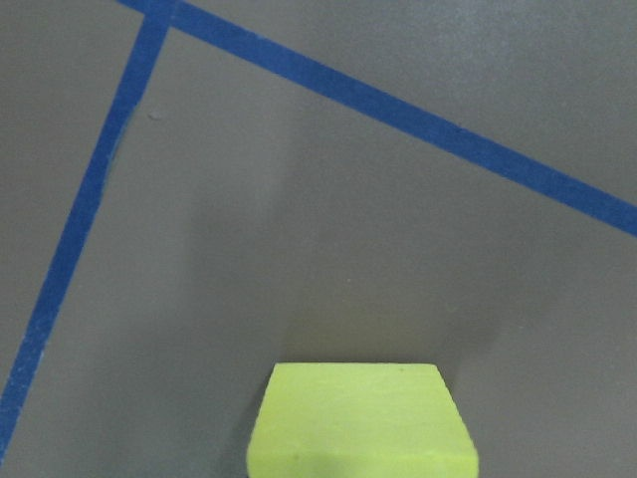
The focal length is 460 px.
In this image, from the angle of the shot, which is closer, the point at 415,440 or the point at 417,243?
the point at 415,440

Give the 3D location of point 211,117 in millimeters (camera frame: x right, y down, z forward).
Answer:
(-41, -46, 174)

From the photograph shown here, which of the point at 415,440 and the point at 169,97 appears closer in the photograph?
the point at 415,440

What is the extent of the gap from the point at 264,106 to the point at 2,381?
6.21 inches

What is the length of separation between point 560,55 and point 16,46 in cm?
20.3

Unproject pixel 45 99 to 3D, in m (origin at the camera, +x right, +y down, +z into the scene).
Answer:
(-0.105, -0.053, 0.176)

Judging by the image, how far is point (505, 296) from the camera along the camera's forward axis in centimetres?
17.8

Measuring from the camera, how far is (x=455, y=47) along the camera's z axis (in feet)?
0.548

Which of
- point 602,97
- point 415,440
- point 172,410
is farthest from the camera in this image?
point 172,410

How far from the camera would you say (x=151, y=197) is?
179 millimetres

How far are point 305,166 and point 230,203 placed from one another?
0.032 m

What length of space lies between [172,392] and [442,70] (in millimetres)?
165

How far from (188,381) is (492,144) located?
15.1 centimetres

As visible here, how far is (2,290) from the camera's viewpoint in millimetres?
186

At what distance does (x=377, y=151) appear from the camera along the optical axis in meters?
0.173

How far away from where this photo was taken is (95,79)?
17.4 cm

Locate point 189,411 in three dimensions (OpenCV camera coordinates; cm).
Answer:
(-5.3, 7.2, 18.9)

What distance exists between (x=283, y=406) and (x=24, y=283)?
4.74 inches

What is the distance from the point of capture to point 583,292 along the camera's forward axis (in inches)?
6.96

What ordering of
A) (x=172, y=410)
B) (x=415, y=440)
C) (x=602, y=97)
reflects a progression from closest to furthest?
1. (x=415, y=440)
2. (x=602, y=97)
3. (x=172, y=410)

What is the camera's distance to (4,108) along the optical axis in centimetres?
17.7

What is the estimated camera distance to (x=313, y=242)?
0.178 m

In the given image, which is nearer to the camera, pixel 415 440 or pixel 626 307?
pixel 415 440
